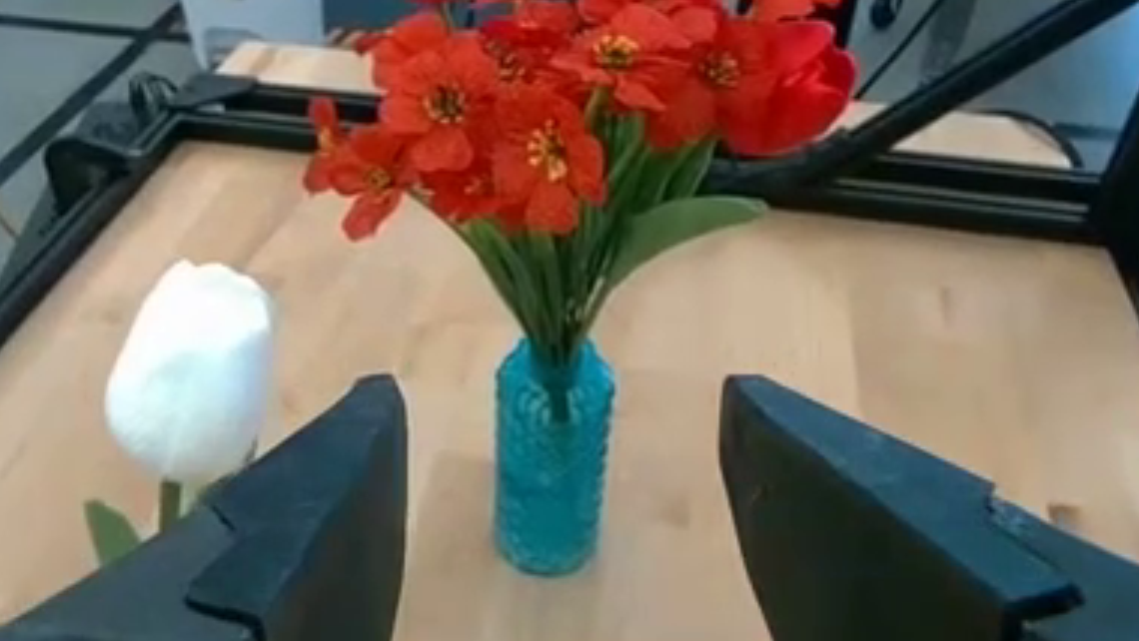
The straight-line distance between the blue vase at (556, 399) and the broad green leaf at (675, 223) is 4.9 in.
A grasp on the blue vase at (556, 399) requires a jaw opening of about 1.9 in.
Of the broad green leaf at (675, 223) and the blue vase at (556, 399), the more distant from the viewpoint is the blue vase.
